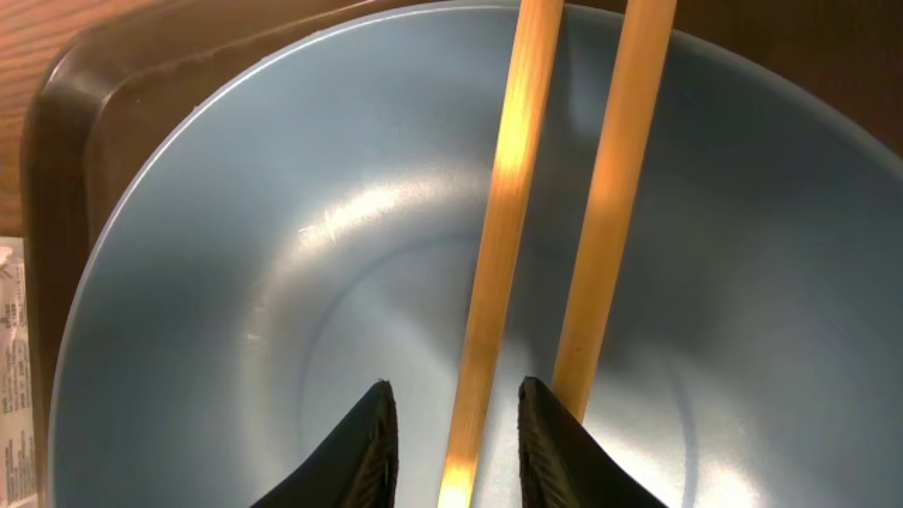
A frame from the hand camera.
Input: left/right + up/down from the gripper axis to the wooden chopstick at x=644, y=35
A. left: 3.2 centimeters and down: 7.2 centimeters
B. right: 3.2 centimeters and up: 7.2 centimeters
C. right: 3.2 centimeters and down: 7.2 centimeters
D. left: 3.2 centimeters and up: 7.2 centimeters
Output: B
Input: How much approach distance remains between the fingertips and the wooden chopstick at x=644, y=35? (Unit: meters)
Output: 0.011 meters
